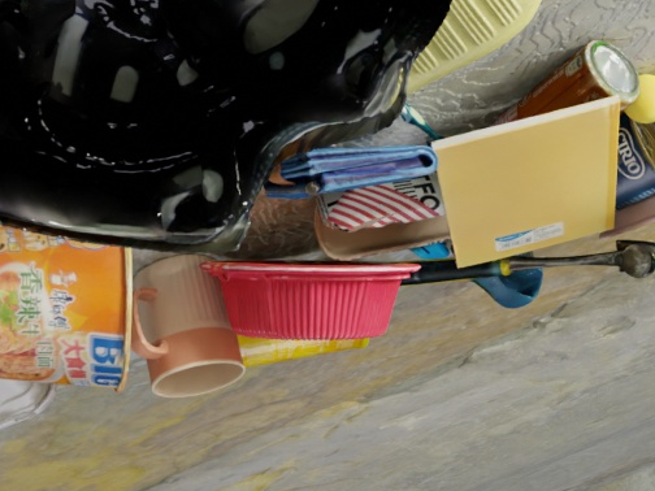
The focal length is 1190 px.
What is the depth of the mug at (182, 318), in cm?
105.2
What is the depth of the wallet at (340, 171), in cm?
90.6
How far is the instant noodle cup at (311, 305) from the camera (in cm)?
103.4
